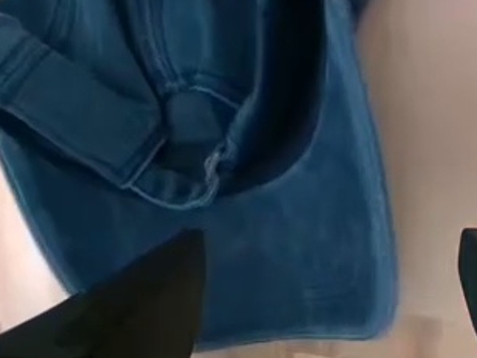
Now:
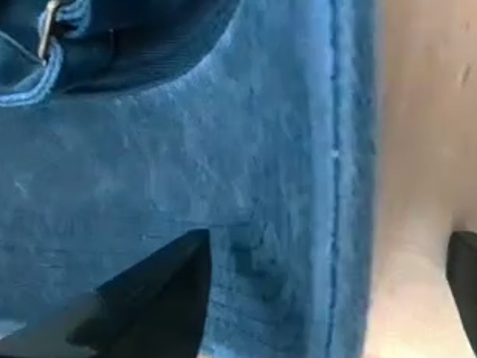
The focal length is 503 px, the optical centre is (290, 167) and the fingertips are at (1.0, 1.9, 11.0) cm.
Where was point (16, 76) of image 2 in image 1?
[186, 193]
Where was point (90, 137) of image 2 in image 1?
[226, 219]
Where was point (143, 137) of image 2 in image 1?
[258, 214]
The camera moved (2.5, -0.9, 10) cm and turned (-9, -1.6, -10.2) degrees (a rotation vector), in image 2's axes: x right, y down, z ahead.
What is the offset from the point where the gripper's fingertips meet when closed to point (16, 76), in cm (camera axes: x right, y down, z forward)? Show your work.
Same point in image 1: (186, 193)
Lens distortion: small
Without the rotation = (186, 193) rotated by (9, 1.6, 10.2) degrees = (204, 97)
Parallax in x = 204 - 16 = 188 px
Pixels from centre = 204 - 290 = -86 px
Depth = (focal length × move right - pixels from centre × move ahead) / parallax = (503 × 2.5 - (-86) × 10) / 188 = (1257.5 - (-860)) / 188 = 2117.5 / 188 = 11.3 cm
Right of the camera = (x - centre x) × depth / focal length = (16 - 290) × 11.3 / 503 = -6.2 cm
Down from the camera = (y - centre y) × depth / focal length = (76 - 167) × 11.3 / 503 = -2.0 cm
Offset = (right, down, depth) - fingertips = (-6.2, -2.0, 11.3) - (1.0, 1.9, 11.0) = (-7.2, -3.9, 0.3) cm
Between the fingers? no
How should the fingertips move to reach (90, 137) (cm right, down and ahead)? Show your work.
Same point in image 1: (226, 219)
Lens distortion: small
Without the rotation = (226, 219) rotated by (9, 1.6, 10.2) degrees = (239, 129)
Parallax in x = 239 - 90 = 149 px
Pixels from centre = 239 - 290 = -51 px
Depth = (focal length × move right - pixels from centre × move ahead) / parallax = (503 × 2.5 - (-51) × 10) / 149 = (1257.5 - (-510)) / 149 = 1767.5 / 149 = 11.9 cm
Right of the camera = (x - centre x) × depth / focal length = (90 - 290) × 11.9 / 503 = -4.7 cm
Down from the camera = (y - centre y) × depth / focal length = (137 - 167) × 11.9 / 503 = -0.7 cm
Offset = (right, down, depth) - fingertips = (-4.7, -0.7, 11.9) - (1.0, 1.9, 11.0) = (-5.7, -2.6, 0.9) cm
Between the fingers? no
